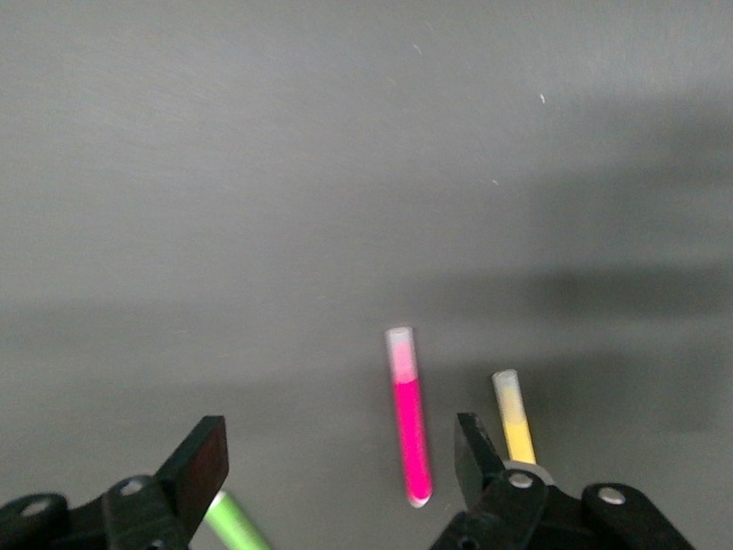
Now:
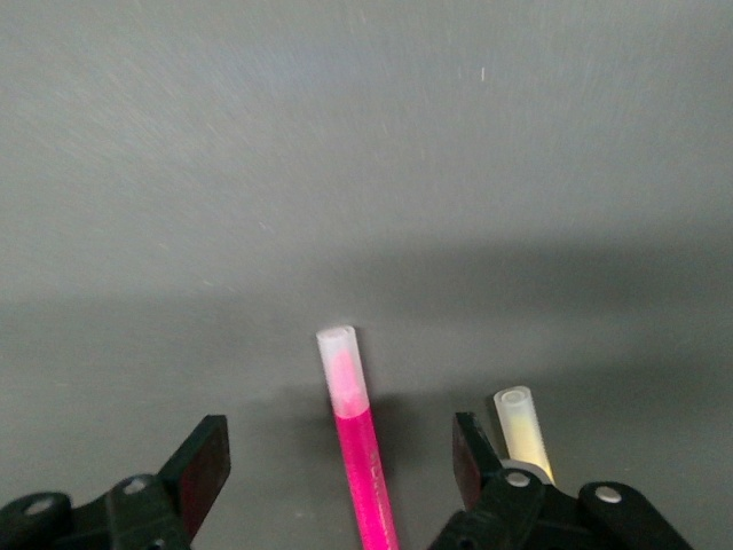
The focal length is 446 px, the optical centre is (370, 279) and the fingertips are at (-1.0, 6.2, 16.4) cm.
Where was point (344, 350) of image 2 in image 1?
[403, 341]
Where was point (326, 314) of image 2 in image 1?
[394, 318]
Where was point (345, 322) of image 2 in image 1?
[406, 324]
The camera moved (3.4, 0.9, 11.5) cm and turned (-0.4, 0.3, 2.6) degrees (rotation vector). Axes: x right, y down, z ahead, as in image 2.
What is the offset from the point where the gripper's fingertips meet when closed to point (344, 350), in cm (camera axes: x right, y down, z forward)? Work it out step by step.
In image 1: (403, 341)
Lens distortion: small
Without the rotation = (403, 341) rotated by (0.4, -0.3, -2.6) degrees = (403, 336)
Shift in x = 403 - 344 = 59 px
Pixels from centre = 403 - 370 = 33 px
Depth = (focal length * move right - pixels from centre * move ahead) / shift = (446 * 3.4 - 33 * 11.5) / 59 = (1516.4 - 379.5) / 59 = 1136.9 / 59 = 19.3 cm
Right of the camera = (x - centre x) * depth / focal length = (344 - 370) * 19.3 / 446 = -1.1 cm
Down from the camera = (y - centre y) * depth / focal length = (350 - 279) * 19.3 / 446 = 3.1 cm
From the fingertips = (right, down, depth) - fingertips = (-1.1, 3.1, 19.3) - (-1.0, 6.2, 16.4) = (-0.1, -3.1, 2.9) cm
Between the fingers? no
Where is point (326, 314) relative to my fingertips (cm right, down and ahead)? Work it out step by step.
In image 1: (394, 318)
Lens distortion: small
Without the rotation = (394, 318) rotated by (0.4, -0.3, -2.6) degrees = (393, 314)
Shift in x = 393 - 326 = 67 px
Pixels from centre = 393 - 370 = 23 px
Depth = (focal length * move right - pixels from centre * move ahead) / shift = (446 * 3.4 - 23 * 11.5) / 67 = (1516.4 - 264.5) / 67 = 1251.9 / 67 = 18.7 cm
Right of the camera = (x - centre x) * depth / focal length = (326 - 370) * 18.7 / 446 = -1.8 cm
Down from the camera = (y - centre y) * depth / focal length = (314 - 279) * 18.7 / 446 = 1.5 cm
From the fingertips = (right, down, depth) - fingertips = (-1.8, 1.5, 18.7) - (-1.0, 6.2, 16.4) = (-0.8, -4.7, 2.3) cm
Between the fingers? no
